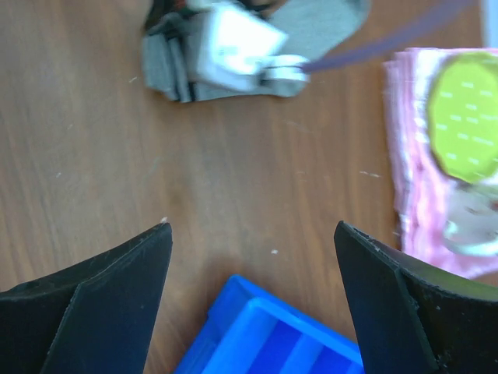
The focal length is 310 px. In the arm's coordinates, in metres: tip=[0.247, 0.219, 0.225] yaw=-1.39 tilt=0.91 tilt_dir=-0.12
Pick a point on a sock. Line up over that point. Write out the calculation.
Sock: pixel (163, 66)
Going straight down, the gripper lands at: (189, 203)
Gap right in the picture ≈ -0.030 m
Gap up in the picture ≈ 0.140 m
Picture right, in the arm's axes = (cos(yaw), sin(yaw)) = (cos(-1.39), sin(-1.39)) = (0.180, -0.984)
Picture up, in the arm's axes = (-sin(yaw), cos(yaw)) = (0.984, 0.180)
Move = gap right × picture right + gap up × picture up = -0.030 × (0.180, -0.984) + 0.140 × (0.984, 0.180) = (0.132, 0.055) m
Target = tip + move = (0.247, 0.219) + (0.132, 0.055) = (0.379, 0.274) m
Length of the move = √(0.132² + 0.055²) = 0.143 m
Lined up before the move (within 0.02 m)? 0.143 ≥ 0.02, so no
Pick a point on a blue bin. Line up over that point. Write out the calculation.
Blue bin: pixel (264, 331)
Going straight down, the gripper lands at: (189, 203)
Gap right in the picture ≈ 0.089 m
Gap up in the picture ≈ -0.162 m
Picture right, in the arm's axes = (cos(yaw), sin(yaw)) = (cos(-1.39), sin(-1.39)) = (0.180, -0.984)
Picture up, in the arm's axes = (-sin(yaw), cos(yaw)) = (0.984, 0.180)
Move = gap right × picture right + gap up × picture up = 0.089 × (0.180, -0.984) + (-0.162) × (0.984, 0.180) = (-0.143, -0.117) m
Target = tip + move = (0.247, 0.219) + (-0.143, -0.117) = (0.104, 0.102) m
Length of the move = √((-0.143)² + (-0.117)²) = 0.185 m
Lined up before the move (within 0.02 m)? 0.185 ≥ 0.02, so no
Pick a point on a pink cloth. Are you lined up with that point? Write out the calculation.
Pink cloth: pixel (408, 156)
Going straight down, the gripper lands at: (189, 203)
Gap right in the picture ≈ 0.286 m
Gap up in the picture ≈ 0.059 m
Picture right, in the arm's axes = (cos(yaw), sin(yaw)) = (cos(-1.39), sin(-1.39)) = (0.180, -0.984)
Picture up, in the arm's axes = (-sin(yaw), cos(yaw)) = (0.984, 0.180)
Move = gap right × picture right + gap up × picture up = 0.286 × (0.180, -0.984) + 0.059 × (0.984, 0.180) = (0.110, -0.271) m
Target = tip + move = (0.247, 0.219) + (0.110, -0.271) = (0.357, -0.052) m
Length of the move = √(0.110² + (-0.271)²) = 0.292 m
Lined up (within 0.02 m)? 0.292 ≥ 0.02, so no
